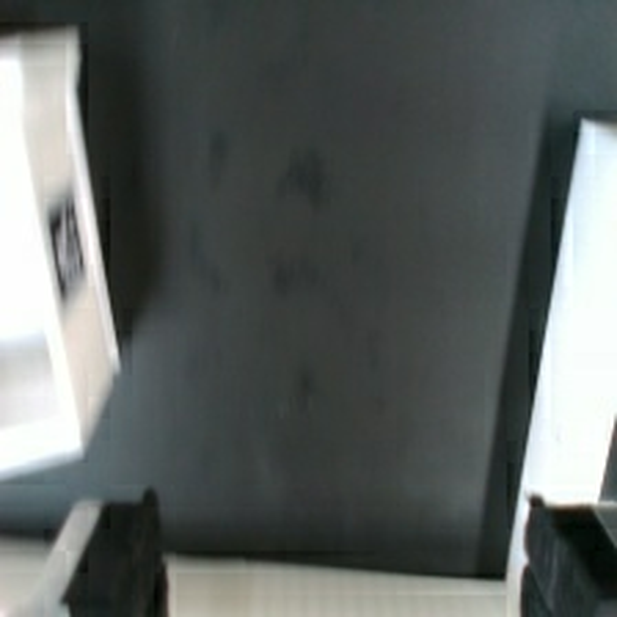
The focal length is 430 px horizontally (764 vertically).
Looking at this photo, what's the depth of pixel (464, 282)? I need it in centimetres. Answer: 21.8 cm
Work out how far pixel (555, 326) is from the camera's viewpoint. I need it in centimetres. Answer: 22.0 cm
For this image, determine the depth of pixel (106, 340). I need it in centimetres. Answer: 20.9 cm
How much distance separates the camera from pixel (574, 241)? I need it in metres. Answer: 0.206 m
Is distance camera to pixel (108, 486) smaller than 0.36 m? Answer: yes
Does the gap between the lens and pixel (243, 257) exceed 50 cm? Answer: no
